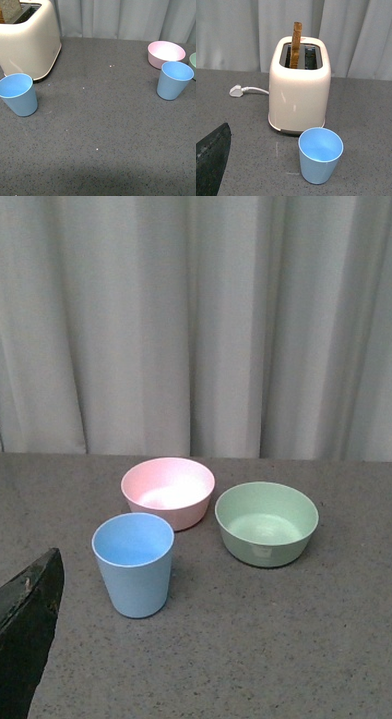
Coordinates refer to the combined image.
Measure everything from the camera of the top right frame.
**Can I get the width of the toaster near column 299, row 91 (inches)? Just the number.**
4.9

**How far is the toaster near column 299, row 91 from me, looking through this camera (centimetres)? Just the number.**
40.9

